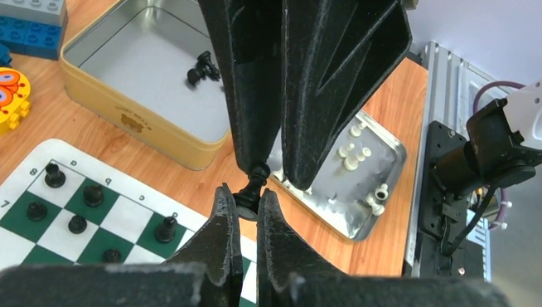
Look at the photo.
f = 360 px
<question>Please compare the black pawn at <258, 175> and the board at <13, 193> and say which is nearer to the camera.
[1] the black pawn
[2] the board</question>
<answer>1</answer>
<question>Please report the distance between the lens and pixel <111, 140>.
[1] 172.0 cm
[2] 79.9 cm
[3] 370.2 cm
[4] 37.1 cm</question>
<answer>4</answer>
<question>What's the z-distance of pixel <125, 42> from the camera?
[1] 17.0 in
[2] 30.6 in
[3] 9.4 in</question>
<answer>1</answer>
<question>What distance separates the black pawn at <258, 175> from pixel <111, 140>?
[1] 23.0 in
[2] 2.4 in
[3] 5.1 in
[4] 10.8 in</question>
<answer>4</answer>
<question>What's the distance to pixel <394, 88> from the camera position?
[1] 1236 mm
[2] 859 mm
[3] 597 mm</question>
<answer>3</answer>
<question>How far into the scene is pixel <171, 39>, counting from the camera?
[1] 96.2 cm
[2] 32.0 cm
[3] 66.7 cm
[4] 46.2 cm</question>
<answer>4</answer>
